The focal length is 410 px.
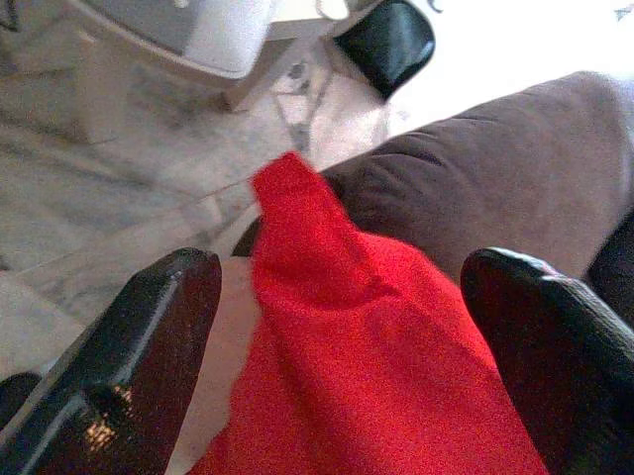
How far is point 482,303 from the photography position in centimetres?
9.6

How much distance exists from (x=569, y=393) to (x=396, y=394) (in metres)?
0.043

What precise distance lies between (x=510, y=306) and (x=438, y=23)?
35.53 inches

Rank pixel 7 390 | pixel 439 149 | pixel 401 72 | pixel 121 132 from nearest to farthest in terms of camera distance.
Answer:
pixel 439 149 → pixel 7 390 → pixel 121 132 → pixel 401 72

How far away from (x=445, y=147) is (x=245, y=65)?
23.3cm

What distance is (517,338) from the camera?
81 millimetres

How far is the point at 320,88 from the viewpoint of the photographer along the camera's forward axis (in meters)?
0.897

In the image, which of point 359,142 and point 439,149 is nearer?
point 439,149

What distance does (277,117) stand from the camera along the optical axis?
84.5 centimetres

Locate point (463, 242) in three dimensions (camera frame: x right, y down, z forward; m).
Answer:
(0.105, 0.002, 0.301)

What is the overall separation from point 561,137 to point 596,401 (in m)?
0.409

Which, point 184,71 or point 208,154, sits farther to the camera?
point 208,154

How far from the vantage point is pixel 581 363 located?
0.209ft

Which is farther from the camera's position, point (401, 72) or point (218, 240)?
point (401, 72)

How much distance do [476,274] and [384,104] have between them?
3.185 feet

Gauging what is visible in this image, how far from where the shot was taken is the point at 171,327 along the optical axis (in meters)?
0.070

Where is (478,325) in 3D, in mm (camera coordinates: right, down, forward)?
(38, 21, 98)

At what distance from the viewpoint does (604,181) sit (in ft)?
1.468

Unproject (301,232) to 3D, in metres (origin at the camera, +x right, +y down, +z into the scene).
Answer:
(-0.006, -0.002, 0.119)

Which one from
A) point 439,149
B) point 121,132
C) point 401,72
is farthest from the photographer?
point 401,72

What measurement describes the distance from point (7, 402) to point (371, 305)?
0.639 metres

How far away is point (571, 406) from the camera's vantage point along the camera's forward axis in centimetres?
6.6

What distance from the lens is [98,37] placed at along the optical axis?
0.363 m
